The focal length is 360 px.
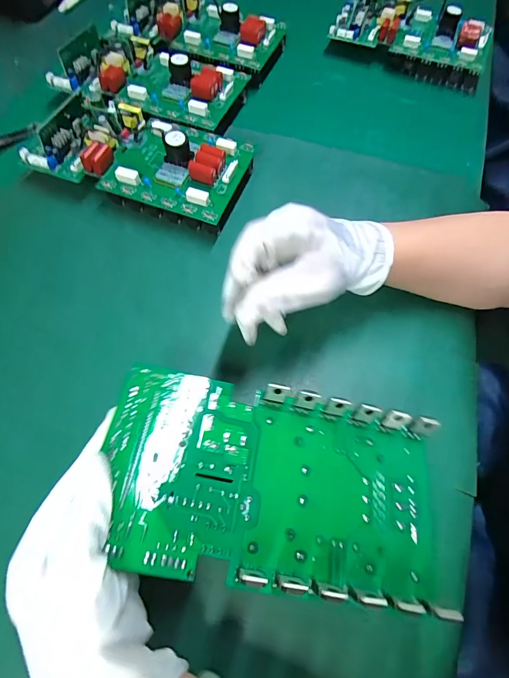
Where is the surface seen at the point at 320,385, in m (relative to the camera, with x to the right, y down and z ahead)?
(0.060, 0.042, 0.323)

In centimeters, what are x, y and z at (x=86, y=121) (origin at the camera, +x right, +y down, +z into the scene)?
(-18.8, -24.4, 40.8)

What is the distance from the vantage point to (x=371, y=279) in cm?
28.9

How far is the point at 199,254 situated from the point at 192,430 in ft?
0.659

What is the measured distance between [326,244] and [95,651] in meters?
0.257

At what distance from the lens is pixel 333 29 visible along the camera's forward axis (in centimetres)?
53.0

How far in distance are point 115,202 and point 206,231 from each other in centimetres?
10.7

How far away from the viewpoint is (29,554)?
187mm

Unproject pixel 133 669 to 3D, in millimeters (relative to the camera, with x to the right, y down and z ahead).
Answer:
(-60, 164, 176)

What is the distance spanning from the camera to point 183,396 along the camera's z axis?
0.260 metres

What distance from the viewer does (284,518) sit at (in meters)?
0.234

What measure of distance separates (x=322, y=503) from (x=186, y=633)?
11.9 centimetres

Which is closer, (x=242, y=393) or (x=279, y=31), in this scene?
(x=242, y=393)

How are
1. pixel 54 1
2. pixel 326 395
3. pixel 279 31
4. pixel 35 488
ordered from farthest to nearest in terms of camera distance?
1. pixel 54 1
2. pixel 279 31
3. pixel 326 395
4. pixel 35 488

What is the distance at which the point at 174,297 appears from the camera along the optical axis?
0.350 m

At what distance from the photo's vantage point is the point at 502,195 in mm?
759

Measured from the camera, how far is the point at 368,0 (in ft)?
1.793

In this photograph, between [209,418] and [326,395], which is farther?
[326,395]

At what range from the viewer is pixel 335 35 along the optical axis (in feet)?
1.746

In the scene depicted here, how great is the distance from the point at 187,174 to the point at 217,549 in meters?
0.341

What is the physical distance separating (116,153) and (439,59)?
47.3cm

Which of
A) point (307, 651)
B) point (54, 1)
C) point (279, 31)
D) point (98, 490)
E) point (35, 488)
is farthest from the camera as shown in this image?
point (54, 1)

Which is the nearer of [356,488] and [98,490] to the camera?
[98,490]
